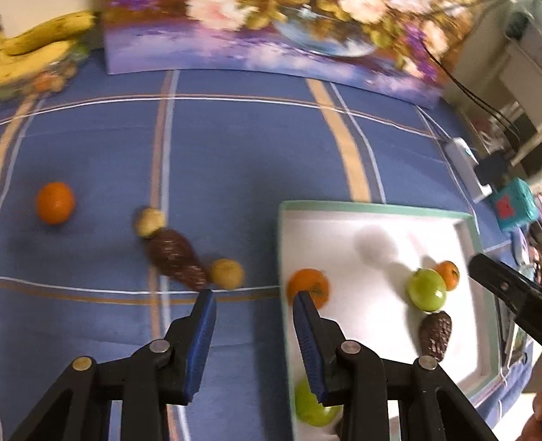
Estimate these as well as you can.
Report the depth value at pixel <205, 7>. About 24.3 cm
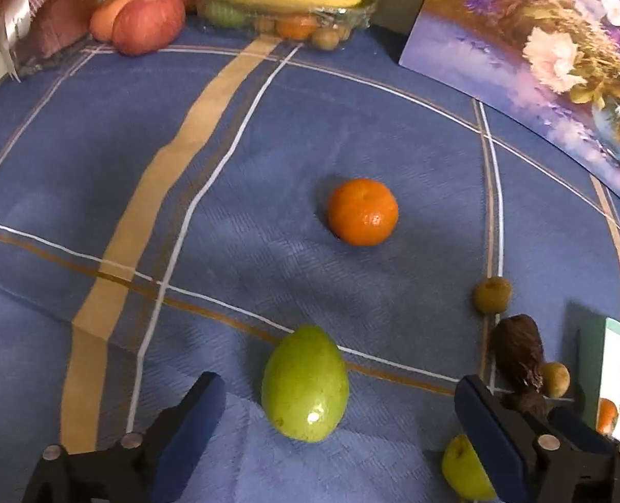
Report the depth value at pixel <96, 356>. About 13.2 cm
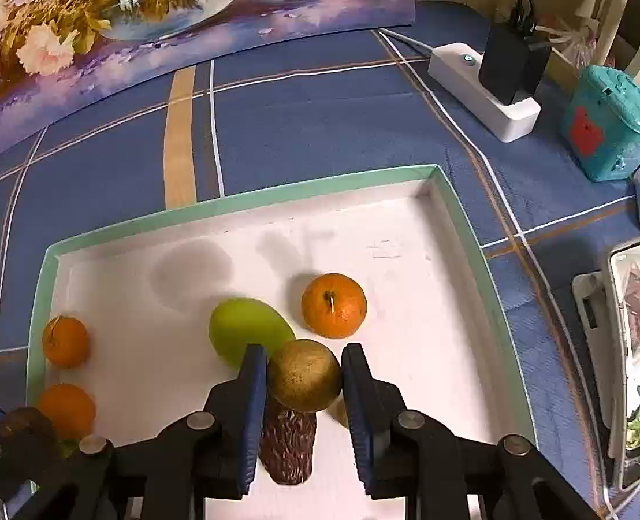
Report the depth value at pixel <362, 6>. About 33.1 cm
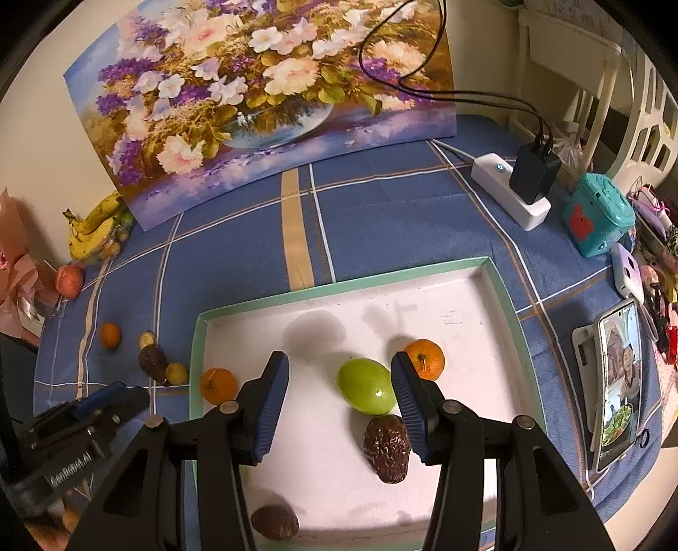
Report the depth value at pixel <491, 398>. About 17.8 cm
